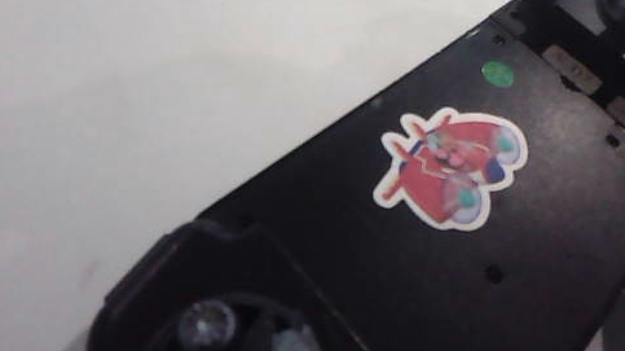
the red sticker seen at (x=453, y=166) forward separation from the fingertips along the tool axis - 0.063 meters.
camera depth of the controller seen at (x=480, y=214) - 0.150 meters.
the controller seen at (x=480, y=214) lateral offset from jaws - 0.046 meters right.
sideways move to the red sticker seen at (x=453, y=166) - 0.040 meters right.
